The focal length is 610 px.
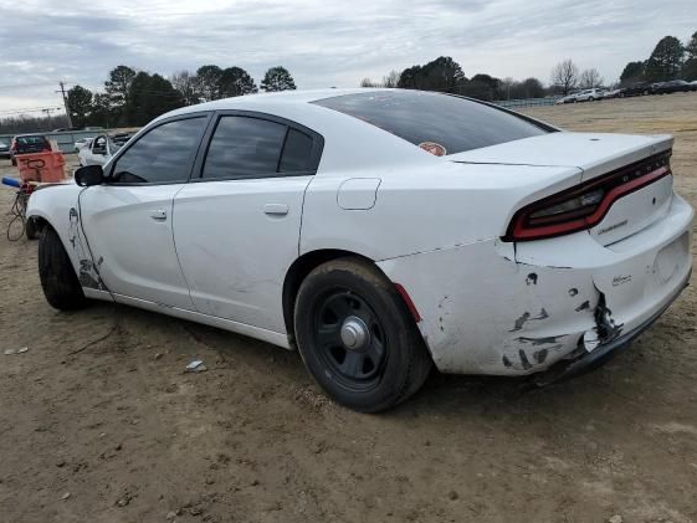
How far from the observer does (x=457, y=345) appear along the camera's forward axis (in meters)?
2.55

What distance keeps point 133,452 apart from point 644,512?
218 centimetres

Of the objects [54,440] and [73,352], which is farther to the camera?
[73,352]

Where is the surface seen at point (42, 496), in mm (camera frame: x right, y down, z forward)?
(-1298, 997, 2618)

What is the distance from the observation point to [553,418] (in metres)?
2.84

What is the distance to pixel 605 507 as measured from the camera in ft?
7.30

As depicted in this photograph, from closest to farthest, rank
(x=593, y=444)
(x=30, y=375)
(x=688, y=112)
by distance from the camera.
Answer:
(x=593, y=444), (x=30, y=375), (x=688, y=112)

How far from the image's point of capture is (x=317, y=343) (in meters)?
3.09

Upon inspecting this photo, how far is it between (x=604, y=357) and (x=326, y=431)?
4.26 ft

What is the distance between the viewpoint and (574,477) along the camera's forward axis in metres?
2.41

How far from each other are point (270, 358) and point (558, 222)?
2068 mm

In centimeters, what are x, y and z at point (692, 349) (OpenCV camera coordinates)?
(193, 49, 341)

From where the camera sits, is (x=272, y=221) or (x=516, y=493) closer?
(x=516, y=493)

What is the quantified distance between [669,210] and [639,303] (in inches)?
29.7

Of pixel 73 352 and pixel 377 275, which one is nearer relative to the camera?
pixel 377 275

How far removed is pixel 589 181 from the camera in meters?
2.44

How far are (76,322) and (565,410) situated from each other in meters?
3.70

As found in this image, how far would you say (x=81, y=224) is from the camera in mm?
4480

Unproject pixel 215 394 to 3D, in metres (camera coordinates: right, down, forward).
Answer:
(-0.73, 0.73, 3.39)

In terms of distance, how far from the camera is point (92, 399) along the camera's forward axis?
346 cm

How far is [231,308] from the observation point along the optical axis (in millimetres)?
3480

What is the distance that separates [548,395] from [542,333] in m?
0.81

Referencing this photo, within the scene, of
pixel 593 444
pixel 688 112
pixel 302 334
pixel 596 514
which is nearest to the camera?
pixel 596 514
